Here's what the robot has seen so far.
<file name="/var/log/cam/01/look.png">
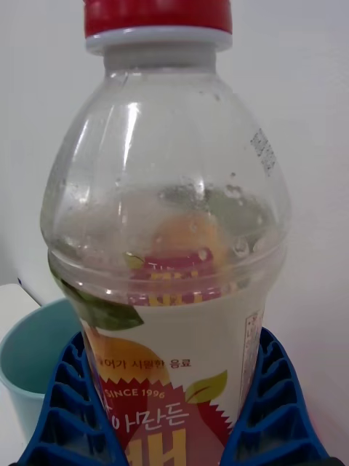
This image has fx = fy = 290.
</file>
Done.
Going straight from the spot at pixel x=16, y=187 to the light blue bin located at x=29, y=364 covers 17 inches.
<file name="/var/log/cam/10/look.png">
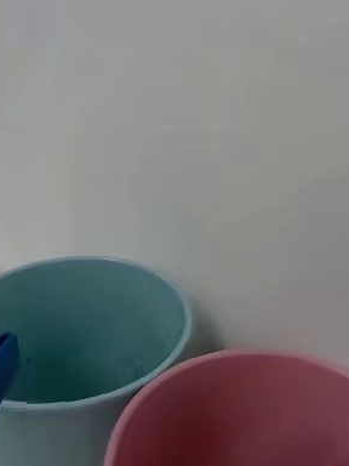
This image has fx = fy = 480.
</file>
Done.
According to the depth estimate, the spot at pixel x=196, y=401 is 11 inches from the camera.
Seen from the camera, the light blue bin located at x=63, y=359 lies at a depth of 16 inches.
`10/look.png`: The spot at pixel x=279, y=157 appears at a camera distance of 11 inches.
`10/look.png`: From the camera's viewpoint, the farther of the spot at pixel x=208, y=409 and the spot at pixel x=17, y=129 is the spot at pixel x=17, y=129.
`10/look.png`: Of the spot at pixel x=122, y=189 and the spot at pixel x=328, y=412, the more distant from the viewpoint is the spot at pixel x=122, y=189.
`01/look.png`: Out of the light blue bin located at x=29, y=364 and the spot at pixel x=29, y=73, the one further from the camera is the spot at pixel x=29, y=73.
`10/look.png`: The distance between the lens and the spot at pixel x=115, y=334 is 16 inches.
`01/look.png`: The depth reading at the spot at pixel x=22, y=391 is 10 inches.
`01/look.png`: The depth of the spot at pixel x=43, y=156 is 19 inches.
